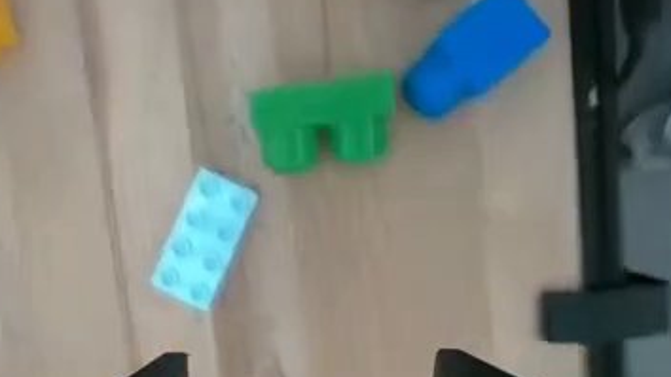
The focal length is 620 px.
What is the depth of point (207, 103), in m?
0.30
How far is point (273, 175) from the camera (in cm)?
30.3
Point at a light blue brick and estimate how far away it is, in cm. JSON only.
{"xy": [205, 241], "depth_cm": 30.3}
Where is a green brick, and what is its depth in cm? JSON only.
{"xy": [325, 122], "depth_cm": 27.4}
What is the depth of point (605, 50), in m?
0.28
